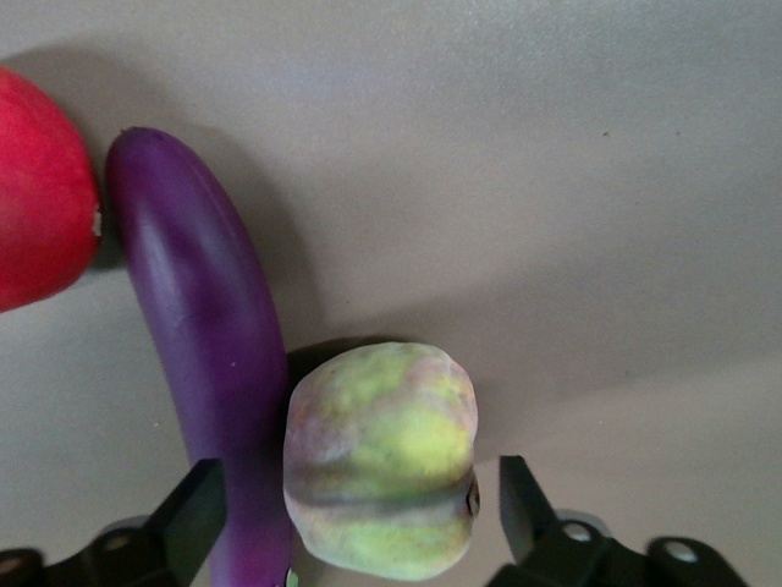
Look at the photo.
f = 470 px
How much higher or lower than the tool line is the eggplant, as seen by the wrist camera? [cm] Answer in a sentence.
It's 4.6 centimetres up.
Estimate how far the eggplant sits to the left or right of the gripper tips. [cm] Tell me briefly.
Best guess: 4.9 centimetres left.
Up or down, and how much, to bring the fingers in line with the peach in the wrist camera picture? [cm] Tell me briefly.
A correction of 1.4 centimetres up.
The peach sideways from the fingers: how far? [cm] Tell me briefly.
Roughly 0.7 centimetres right for the peach.
